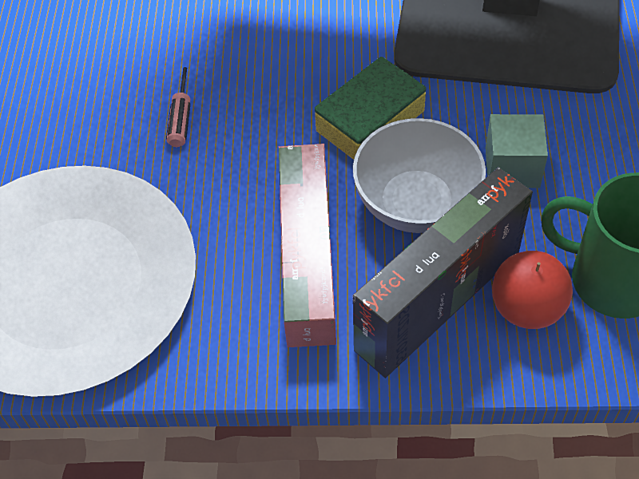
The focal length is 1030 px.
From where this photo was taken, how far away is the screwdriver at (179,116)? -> Roughly 97.3 centimetres from the viewpoint.
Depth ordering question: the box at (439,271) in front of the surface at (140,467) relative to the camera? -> Yes.
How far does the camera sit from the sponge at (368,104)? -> Somewhere near 95.2 centimetres.
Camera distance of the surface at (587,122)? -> The depth is 97.5 centimetres.
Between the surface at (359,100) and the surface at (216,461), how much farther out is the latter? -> Roughly 65.4 centimetres farther from the camera.
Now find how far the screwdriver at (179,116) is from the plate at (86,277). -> The distance is about 18.4 centimetres.
